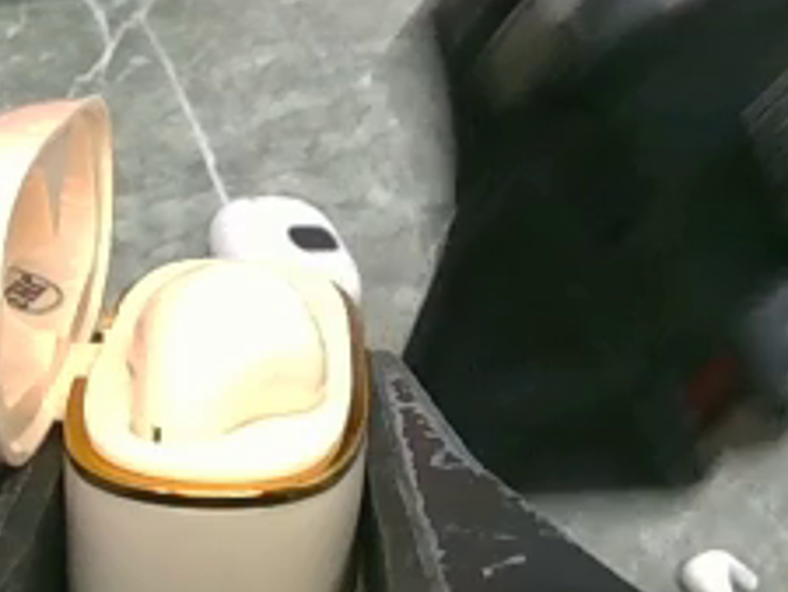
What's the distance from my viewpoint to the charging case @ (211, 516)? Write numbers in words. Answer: ninety-one millimetres
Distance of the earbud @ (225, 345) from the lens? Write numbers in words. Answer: one hundred millimetres
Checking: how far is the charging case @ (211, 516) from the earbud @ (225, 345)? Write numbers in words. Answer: fourteen millimetres
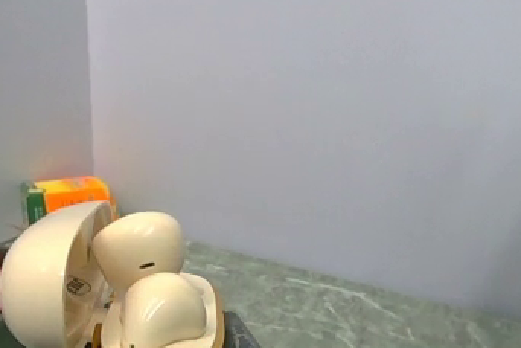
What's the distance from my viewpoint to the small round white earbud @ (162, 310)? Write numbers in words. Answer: ninety-eight millimetres
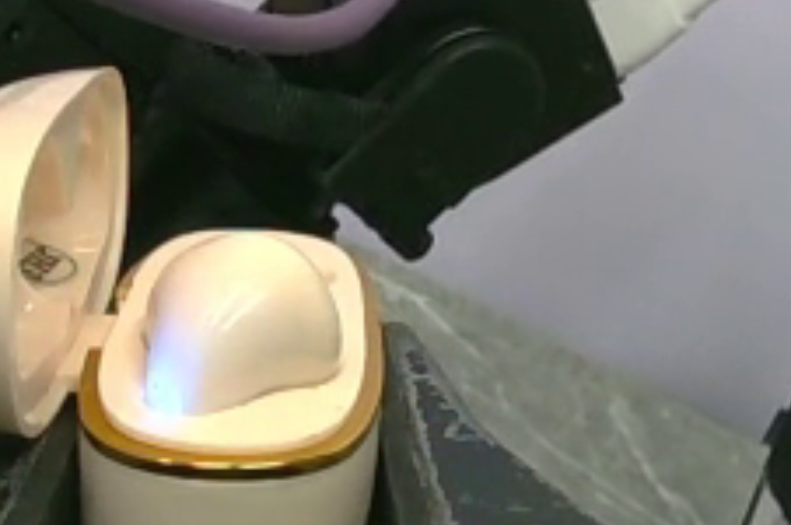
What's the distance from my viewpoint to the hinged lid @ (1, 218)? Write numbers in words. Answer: ninety-seven millimetres
